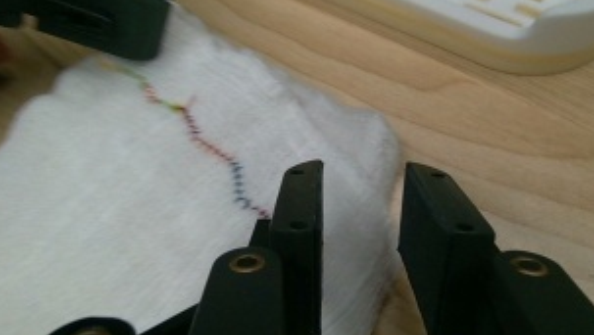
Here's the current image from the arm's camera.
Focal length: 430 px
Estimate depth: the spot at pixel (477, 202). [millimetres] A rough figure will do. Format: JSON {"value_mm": 123}
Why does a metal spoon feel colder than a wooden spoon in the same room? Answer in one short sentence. Metal carries heat away from your hand faster than wood does.
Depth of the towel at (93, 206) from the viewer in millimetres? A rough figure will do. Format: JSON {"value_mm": 134}
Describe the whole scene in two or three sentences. A white cloth with a wavy line of colorful stitching lies on a light wooden surface. Black gripper fingers reach in from the bottom of the picture, and another black object is partly visible at the top left.
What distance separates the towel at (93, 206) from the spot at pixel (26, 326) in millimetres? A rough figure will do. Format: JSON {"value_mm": 37}
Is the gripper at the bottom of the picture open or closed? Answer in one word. Open
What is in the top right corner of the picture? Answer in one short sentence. It is part of a white plastic object with a yellowish edge.
